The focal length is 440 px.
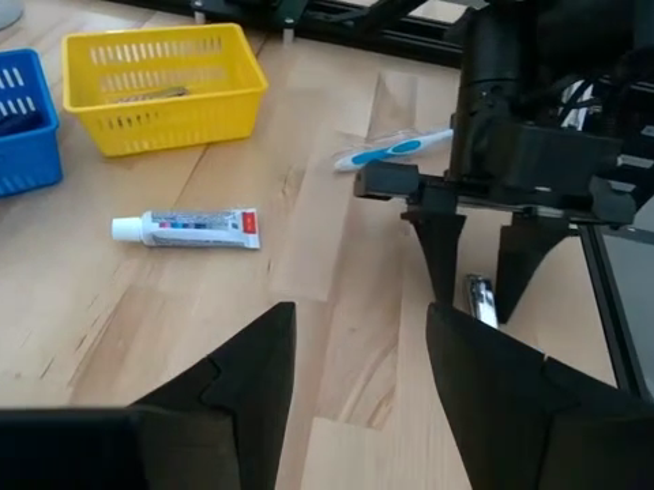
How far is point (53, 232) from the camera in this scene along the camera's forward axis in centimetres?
31.5

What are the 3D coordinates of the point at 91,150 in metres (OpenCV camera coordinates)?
(-0.199, -0.080, 0.371)

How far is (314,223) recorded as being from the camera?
348 millimetres

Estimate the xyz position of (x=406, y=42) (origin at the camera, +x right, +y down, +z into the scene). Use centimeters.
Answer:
(9.3, -23.8, 51.9)

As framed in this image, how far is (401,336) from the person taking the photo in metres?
0.29

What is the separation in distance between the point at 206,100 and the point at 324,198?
0.12m

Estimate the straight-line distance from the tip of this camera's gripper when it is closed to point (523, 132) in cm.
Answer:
16.7

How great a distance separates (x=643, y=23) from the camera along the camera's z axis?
0.696 feet

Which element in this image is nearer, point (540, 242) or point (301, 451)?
point (301, 451)

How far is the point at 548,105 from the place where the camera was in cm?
26.7

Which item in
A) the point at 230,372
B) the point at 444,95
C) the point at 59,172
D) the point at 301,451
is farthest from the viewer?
the point at 444,95

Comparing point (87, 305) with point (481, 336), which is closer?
point (481, 336)

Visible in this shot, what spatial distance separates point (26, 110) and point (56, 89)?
0.06 meters

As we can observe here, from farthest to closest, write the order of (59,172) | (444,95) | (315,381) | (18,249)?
(444,95)
(59,172)
(18,249)
(315,381)

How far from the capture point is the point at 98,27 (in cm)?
49.7

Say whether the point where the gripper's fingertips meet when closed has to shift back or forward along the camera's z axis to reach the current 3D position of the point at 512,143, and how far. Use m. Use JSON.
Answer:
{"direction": "forward", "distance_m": 0.124}

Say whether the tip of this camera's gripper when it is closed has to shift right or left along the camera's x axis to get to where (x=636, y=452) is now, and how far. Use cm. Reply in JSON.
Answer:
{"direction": "right", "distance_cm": 2.2}

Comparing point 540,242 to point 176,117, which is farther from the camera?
point 176,117

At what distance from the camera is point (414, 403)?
0.880 ft

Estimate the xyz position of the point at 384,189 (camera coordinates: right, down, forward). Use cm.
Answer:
(3.5, -3.4, 27.0)

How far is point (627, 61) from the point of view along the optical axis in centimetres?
22.7

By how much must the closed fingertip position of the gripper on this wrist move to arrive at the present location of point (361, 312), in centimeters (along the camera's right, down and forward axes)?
(1.4, 2.6, 19.5)

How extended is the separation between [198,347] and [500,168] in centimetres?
20.8

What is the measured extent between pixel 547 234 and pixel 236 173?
0.794 feet

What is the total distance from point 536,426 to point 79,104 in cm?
38.9

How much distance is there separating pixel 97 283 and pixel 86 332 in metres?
0.04

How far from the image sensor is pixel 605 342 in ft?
1.02
